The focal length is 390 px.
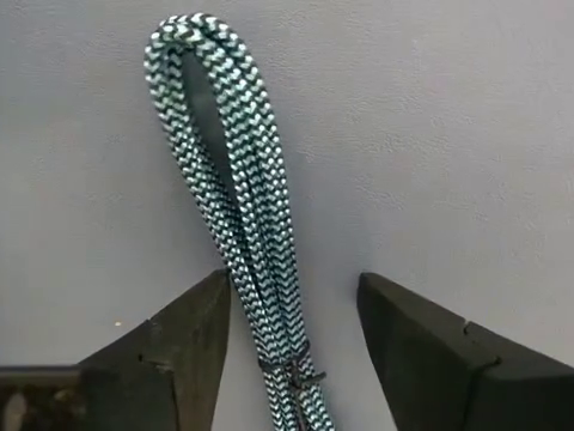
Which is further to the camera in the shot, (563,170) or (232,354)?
(232,354)

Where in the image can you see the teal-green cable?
(236, 228)

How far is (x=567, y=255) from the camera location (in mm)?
108

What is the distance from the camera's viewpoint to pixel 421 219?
105mm

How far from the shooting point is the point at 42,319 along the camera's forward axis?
0.392 feet

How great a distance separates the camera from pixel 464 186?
102 millimetres

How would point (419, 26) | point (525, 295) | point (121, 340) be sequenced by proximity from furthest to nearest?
1. point (525, 295)
2. point (419, 26)
3. point (121, 340)

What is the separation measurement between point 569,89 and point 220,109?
8.0 cm

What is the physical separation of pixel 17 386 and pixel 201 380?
1.71 inches

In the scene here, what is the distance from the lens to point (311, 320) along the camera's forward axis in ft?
0.384

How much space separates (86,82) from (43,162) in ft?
0.085

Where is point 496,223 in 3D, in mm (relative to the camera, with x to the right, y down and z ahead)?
(55, 2, 105)

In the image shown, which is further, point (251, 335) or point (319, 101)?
point (251, 335)

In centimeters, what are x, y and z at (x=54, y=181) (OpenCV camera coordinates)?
(-6.5, -1.0, 10.3)

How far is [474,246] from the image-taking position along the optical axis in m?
0.107

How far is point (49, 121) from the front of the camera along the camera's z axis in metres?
0.098

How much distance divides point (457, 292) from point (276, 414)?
65mm

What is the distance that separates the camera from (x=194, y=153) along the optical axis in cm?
9.1
